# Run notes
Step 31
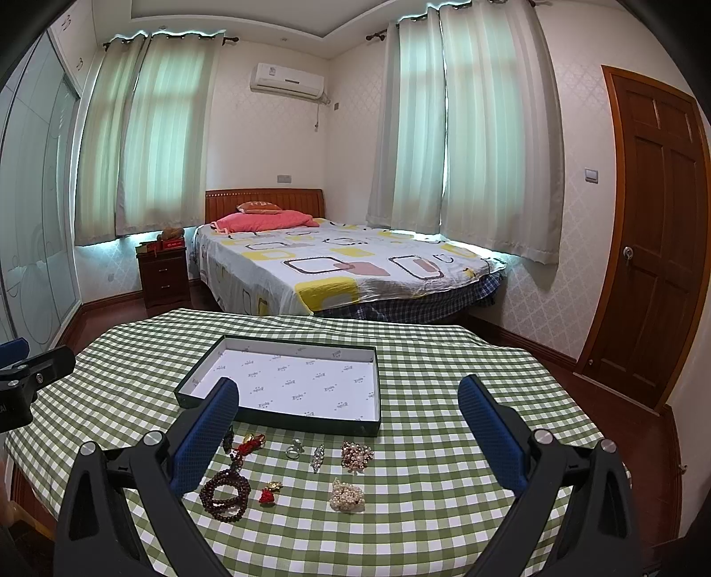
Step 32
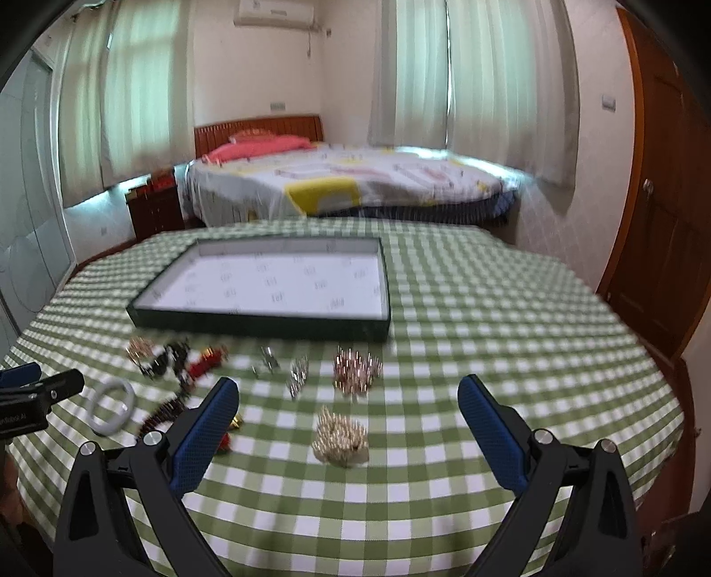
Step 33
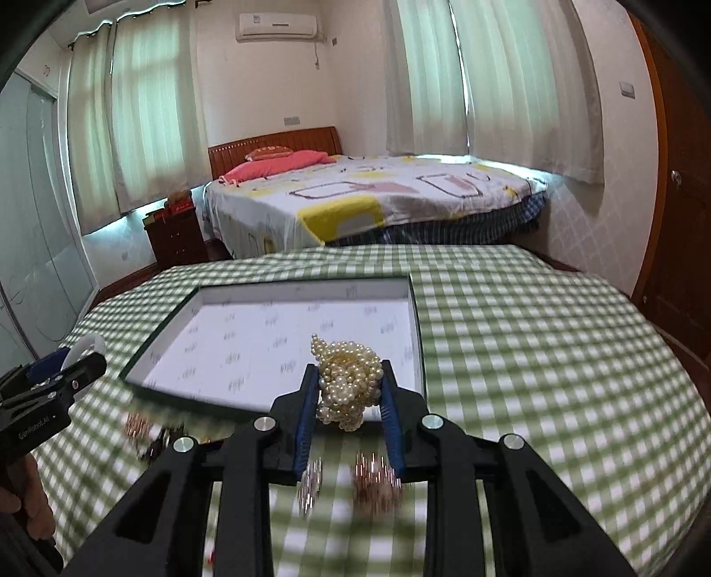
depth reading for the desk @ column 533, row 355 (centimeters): 24.5
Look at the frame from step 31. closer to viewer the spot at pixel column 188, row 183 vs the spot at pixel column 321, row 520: spot at pixel column 321, row 520
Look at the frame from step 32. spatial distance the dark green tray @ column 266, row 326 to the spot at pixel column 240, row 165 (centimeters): 144.5
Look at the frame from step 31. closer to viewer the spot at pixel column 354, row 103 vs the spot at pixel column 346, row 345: spot at pixel column 346, row 345
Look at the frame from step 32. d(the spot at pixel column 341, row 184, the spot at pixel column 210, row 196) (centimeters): 93.4
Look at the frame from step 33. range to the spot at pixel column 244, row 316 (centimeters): 37.0
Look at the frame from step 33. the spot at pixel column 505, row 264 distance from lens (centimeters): 45.9
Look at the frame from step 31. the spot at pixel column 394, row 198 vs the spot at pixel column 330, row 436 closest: spot at pixel column 330, row 436
